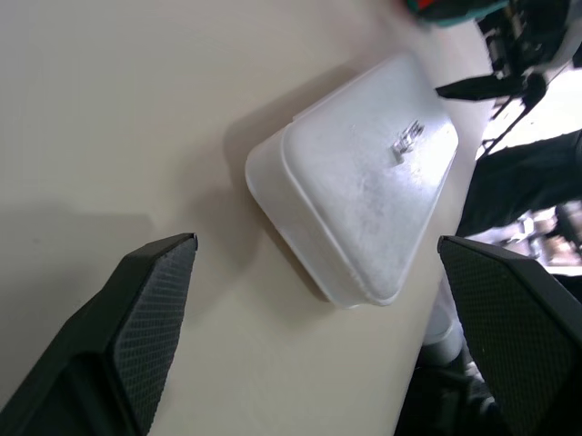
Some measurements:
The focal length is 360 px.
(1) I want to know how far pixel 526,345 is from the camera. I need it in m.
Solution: 0.065m
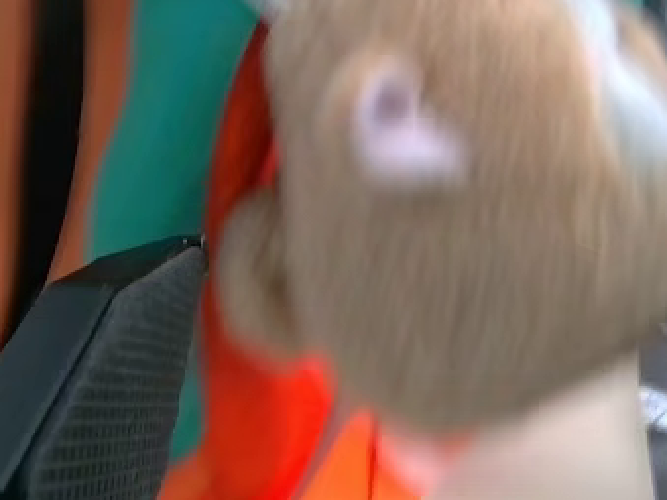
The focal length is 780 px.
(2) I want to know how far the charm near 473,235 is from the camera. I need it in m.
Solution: 0.096m
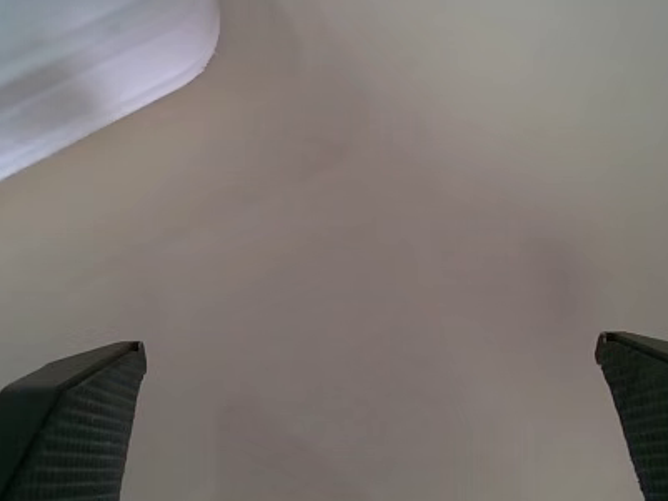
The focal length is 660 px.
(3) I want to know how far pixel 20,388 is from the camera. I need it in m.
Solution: 0.072m
